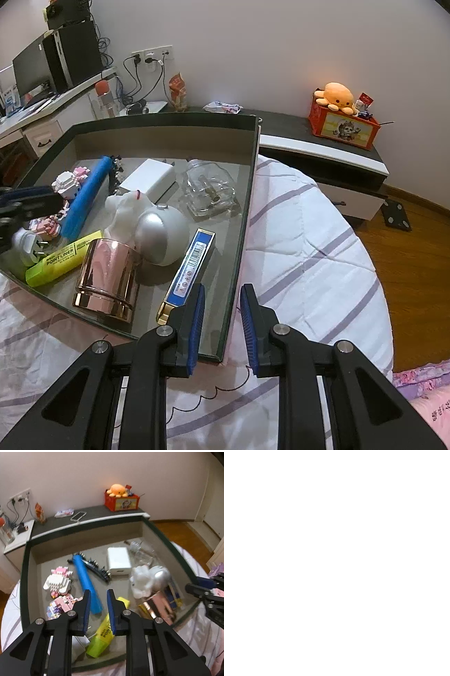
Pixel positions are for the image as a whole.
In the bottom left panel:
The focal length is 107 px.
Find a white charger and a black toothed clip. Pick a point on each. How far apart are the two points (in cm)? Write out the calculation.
White charger: pixel (118, 560), depth ~ 18.7 cm
Black toothed clip: pixel (98, 569), depth ~ 19.2 cm
Gap in the image plane ~ 3.9 cm
Depth gap = 19.2 - 18.7 = 0.5 cm
Total distance = sqrt(gap in the image plane**2 + depth gap**2) = sqrt(3.9**2 + 0.5**2) = 3.9 cm
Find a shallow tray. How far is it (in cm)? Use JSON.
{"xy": [24, 589], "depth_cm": 13.3}
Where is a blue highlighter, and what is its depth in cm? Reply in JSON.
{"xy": [84, 576], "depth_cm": 17.1}
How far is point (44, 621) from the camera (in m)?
0.062
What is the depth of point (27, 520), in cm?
87.8
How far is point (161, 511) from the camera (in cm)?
138.5
